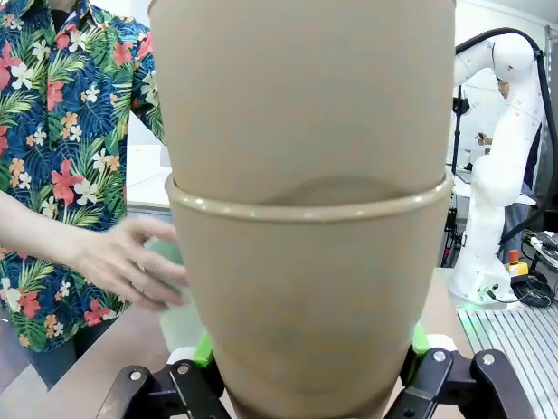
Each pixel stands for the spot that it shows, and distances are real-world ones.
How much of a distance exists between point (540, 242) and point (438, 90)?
4.455 ft

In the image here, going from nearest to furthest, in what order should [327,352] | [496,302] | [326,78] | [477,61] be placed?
[326,78], [327,352], [477,61], [496,302]

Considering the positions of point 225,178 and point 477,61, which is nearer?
point 225,178

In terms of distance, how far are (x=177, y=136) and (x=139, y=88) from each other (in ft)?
1.902

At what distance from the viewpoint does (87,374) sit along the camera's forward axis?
0.371 m

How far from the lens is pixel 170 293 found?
1.080ft

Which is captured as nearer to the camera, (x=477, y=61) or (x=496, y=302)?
(x=477, y=61)

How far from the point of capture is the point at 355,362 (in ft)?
0.259

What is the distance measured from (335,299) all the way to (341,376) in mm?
29

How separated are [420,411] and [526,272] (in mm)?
1123

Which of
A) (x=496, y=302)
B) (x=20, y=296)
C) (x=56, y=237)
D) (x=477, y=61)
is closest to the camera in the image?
(x=56, y=237)

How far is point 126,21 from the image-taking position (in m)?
0.494

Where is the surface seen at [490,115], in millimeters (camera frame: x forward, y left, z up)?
(2868, -2236, 1006)

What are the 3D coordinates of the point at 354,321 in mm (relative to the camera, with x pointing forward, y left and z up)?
(72, -18, -26)

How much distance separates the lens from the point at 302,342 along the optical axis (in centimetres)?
7.4

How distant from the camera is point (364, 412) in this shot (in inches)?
3.63

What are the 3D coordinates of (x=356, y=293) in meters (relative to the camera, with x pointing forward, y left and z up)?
(0.068, -0.017, -0.018)

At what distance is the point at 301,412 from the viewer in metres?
0.087

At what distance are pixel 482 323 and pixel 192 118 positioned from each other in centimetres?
90.6

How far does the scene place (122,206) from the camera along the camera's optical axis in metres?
0.590

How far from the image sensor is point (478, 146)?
9.777 ft

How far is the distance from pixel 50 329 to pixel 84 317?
0.082 m

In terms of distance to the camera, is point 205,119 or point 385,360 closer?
point 205,119
